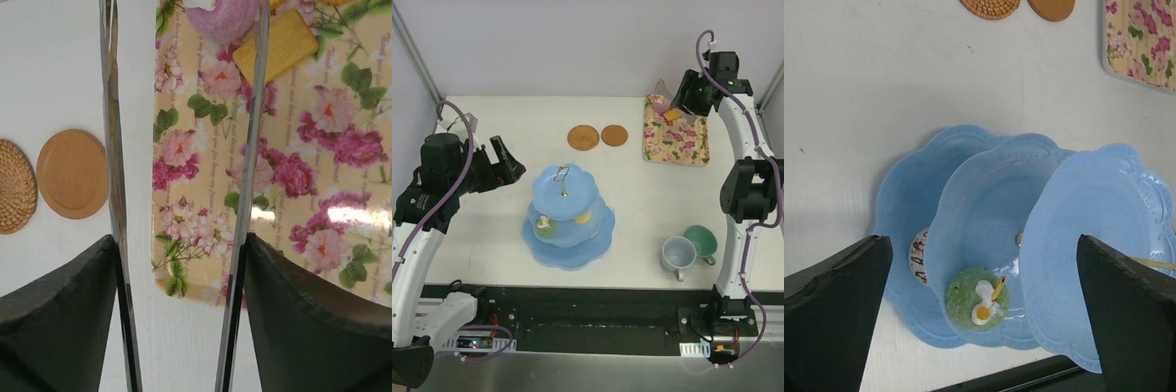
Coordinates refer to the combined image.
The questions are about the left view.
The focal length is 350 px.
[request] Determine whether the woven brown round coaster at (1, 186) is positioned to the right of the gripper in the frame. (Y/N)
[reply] N.
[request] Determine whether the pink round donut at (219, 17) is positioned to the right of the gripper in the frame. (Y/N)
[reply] Y.
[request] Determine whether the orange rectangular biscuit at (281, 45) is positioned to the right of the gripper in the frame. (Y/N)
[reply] Y.
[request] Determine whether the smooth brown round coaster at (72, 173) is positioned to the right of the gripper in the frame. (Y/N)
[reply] N.
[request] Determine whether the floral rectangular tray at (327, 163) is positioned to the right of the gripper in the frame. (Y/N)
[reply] Y.
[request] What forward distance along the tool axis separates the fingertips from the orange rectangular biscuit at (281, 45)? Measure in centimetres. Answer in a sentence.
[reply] Along where the gripper points, the separation between its tips and the orange rectangular biscuit at (281, 45) is 17.4cm.
